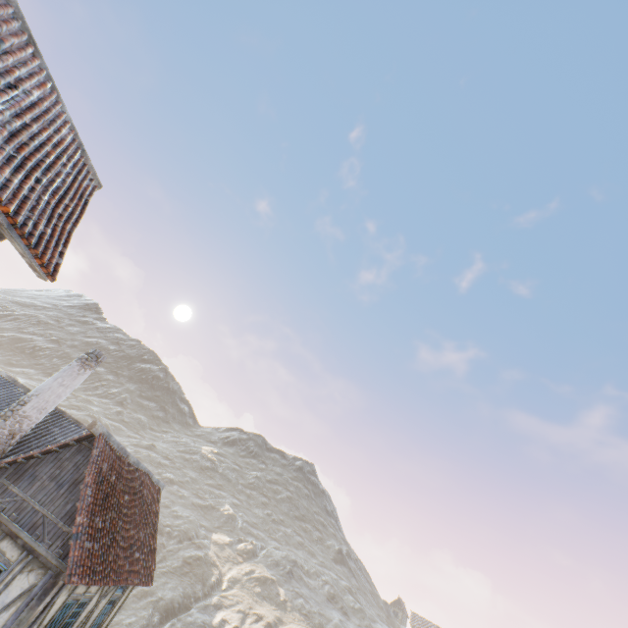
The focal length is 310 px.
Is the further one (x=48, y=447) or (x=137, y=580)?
(x=137, y=580)

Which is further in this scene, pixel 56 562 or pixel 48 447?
pixel 48 447

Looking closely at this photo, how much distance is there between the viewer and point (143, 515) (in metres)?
13.1

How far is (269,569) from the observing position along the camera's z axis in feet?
167

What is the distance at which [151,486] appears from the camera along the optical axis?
14.4 m

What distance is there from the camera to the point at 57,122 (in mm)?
6711

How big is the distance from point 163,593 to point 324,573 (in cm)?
4191

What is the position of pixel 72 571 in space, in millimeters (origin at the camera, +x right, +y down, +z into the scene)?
(-6051, 6444, 7855)

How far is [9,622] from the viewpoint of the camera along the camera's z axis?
296 inches

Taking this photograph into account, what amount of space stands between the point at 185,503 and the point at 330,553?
44.1 meters

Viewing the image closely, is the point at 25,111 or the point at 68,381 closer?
the point at 25,111

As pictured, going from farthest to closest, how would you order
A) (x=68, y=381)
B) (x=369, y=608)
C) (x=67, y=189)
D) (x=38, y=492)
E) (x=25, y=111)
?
(x=369, y=608) > (x=68, y=381) > (x=38, y=492) > (x=67, y=189) > (x=25, y=111)

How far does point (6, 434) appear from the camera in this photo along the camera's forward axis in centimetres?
982

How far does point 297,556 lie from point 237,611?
30490 mm

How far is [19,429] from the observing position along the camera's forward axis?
33.1 feet

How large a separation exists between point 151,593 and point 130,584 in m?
30.6

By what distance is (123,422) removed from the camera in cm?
7775

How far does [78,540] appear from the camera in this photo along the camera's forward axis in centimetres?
832

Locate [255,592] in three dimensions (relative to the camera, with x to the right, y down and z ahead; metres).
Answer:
(-8.00, 38.10, 43.00)

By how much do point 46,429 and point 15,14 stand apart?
1296 centimetres

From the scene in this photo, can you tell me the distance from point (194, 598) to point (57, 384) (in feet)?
129

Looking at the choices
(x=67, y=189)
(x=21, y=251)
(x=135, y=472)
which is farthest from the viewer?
(x=135, y=472)

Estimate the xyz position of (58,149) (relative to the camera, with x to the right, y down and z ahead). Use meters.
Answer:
(-5.40, -3.47, 6.63)
